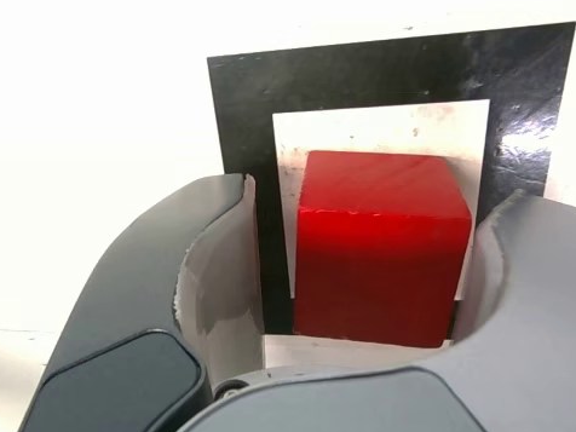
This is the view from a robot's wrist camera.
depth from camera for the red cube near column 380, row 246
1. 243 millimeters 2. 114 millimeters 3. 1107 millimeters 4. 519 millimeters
2
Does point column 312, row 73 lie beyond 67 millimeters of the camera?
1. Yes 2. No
1
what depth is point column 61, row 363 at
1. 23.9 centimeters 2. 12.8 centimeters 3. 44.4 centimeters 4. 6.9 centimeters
4
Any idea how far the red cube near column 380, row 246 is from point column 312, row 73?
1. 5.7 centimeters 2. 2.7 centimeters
1
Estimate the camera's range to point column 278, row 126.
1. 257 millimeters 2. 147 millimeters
2
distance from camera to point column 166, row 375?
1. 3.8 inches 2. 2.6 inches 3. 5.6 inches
2
